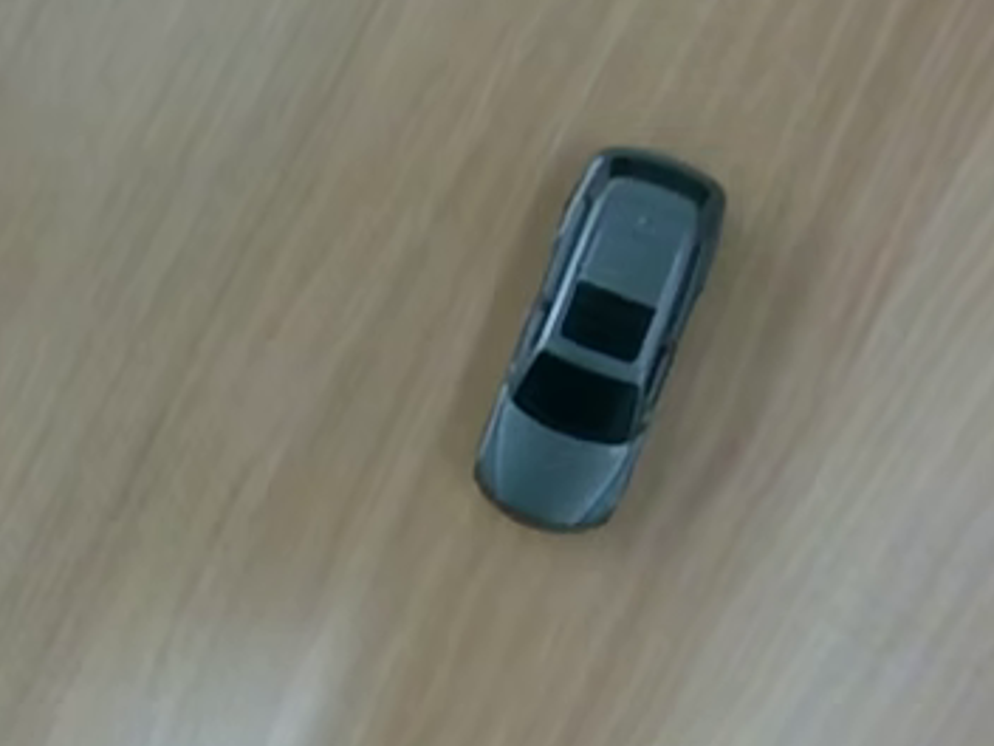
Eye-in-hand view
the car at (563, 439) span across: 2.6 centimeters
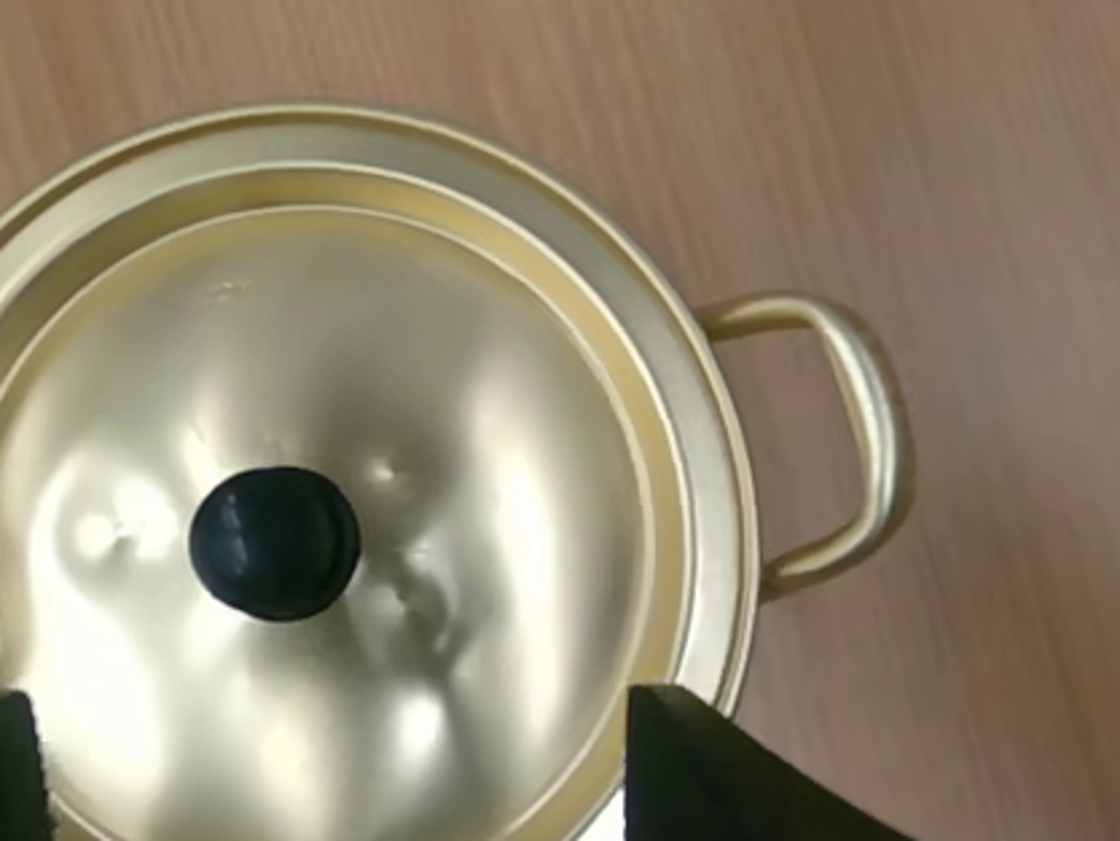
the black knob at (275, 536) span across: 2.9 centimeters
